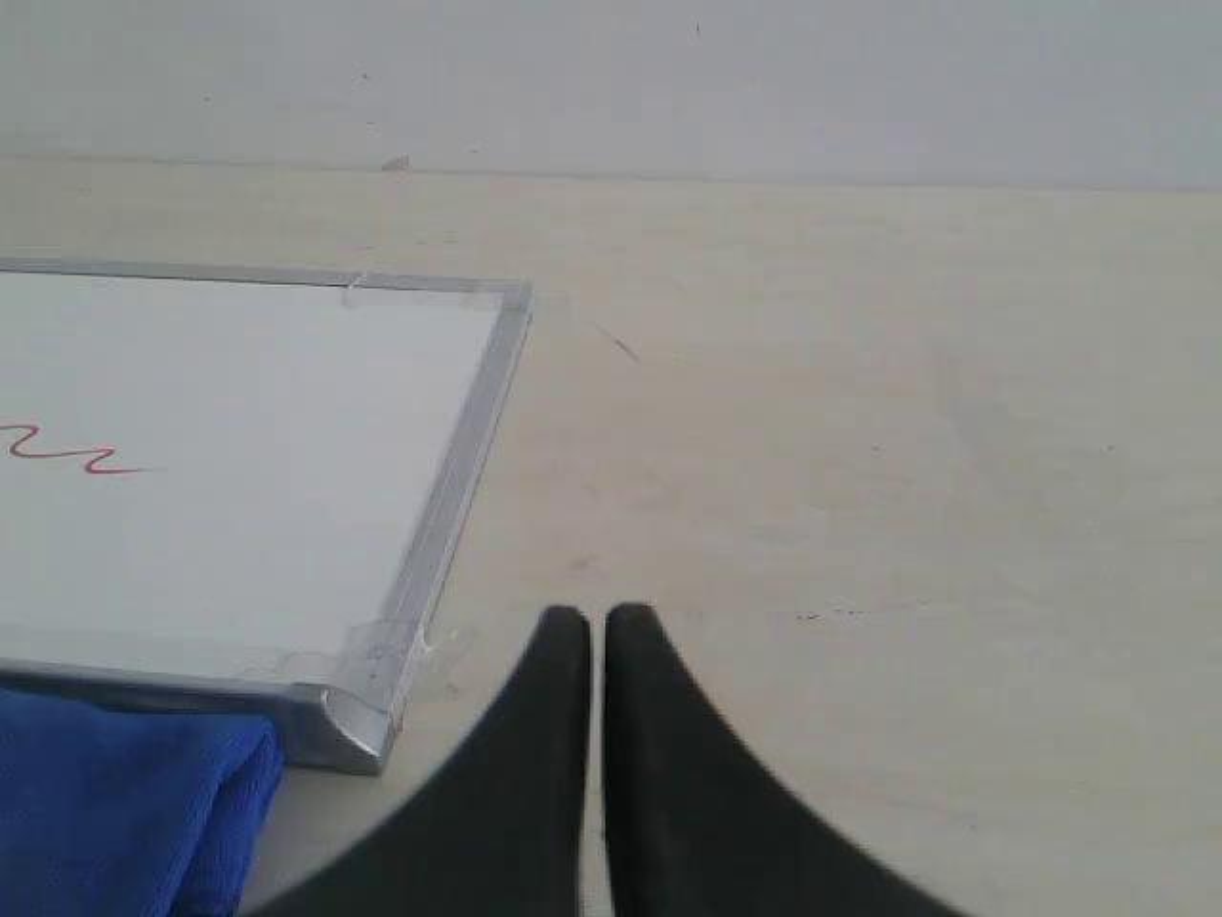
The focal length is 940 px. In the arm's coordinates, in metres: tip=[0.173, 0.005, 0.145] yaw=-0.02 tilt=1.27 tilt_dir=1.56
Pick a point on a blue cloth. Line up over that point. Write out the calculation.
Blue cloth: at (134, 812)
Going straight down, the gripper lands: below the picture
Error right in the picture ≈ -0.129 m
Error up in the picture ≈ 0.062 m
Picture right, in the arm's axes = (cos(yaw), sin(yaw)) = (cos(-0.02), sin(-0.02)) = (1.000, -0.020)
Picture up, in the arm's axes = (-sin(yaw), cos(yaw)) = (0.020, 1.000)
Move = error right × picture right + error up × picture up = -0.129 × (1.000, -0.020) + 0.062 × (0.020, 1.000) = (-0.128, 0.065) m
Goal = tip + move = (0.173, 0.005) + (-0.128, 0.065) = (0.045, 0.070) m
Length of the move = √((-0.128)² + 0.065²) = 0.144 m
Lined up before moving (within 0.02 m)? 0.144 ≥ 0.02, so no
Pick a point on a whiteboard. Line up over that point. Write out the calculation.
Whiteboard: at (243, 449)
Going straight down, the gripper lands: below the picture
Error right in the picture ≈ -0.166 m
Error up in the picture ≈ 0.254 m
Picture right, in the arm's axes = (cos(yaw), sin(yaw)) = (cos(-0.02), sin(-0.02)) = (1.000, -0.020)
Picture up, in the arm's axes = (-sin(yaw), cos(yaw)) = (0.020, 1.000)
Move = error right × picture right + error up × picture up = -0.166 × (1.000, -0.020) + 0.254 × (0.020, 1.000) = (-0.161, 0.257) m
Goal = tip + move = (0.173, 0.005) + (-0.161, 0.257) = (0.012, 0.262) m
Length of the move = √((-0.161)² + 0.257²) = 0.303 m
Lined up before moving (within 0.02 m)? 0.303 ≥ 0.02, so no
